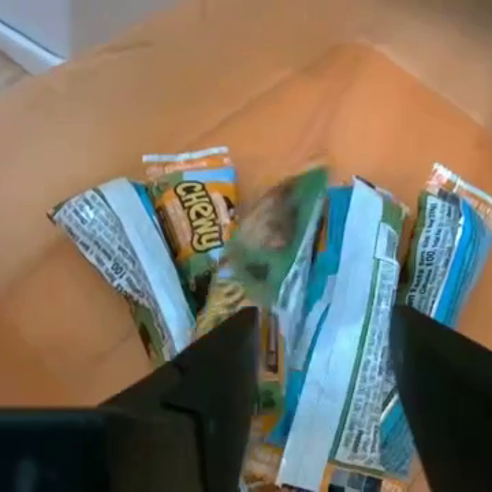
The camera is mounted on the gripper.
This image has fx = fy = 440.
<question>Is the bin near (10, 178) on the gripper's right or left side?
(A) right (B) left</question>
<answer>B</answer>
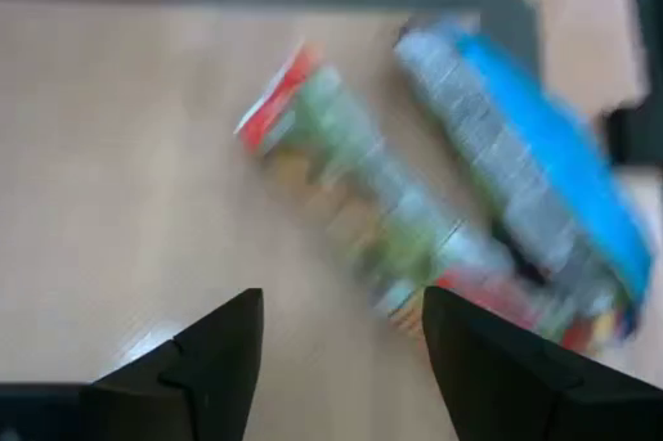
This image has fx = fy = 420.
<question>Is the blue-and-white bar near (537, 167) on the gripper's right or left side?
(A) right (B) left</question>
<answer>A</answer>
